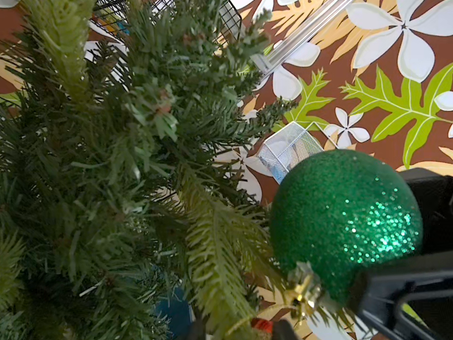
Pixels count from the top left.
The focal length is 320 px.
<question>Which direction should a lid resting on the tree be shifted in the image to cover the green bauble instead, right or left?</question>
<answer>Right</answer>
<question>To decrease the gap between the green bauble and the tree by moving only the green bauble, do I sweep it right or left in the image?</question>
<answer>Left</answer>
